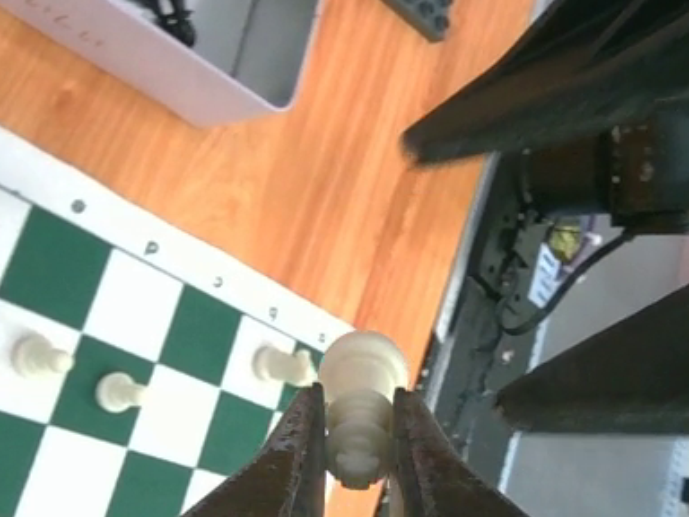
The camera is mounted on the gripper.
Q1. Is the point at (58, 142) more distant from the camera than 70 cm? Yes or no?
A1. no

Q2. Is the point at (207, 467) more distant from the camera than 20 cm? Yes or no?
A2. yes

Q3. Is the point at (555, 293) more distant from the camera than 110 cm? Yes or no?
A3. no

